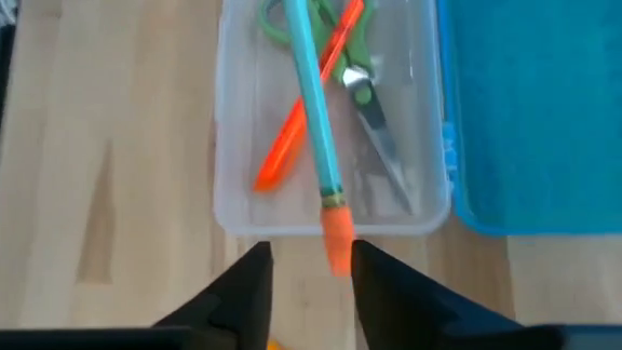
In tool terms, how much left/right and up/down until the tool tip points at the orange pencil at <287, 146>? 0.7 cm to the left / 0.5 cm up
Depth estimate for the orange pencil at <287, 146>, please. ~23.1 cm
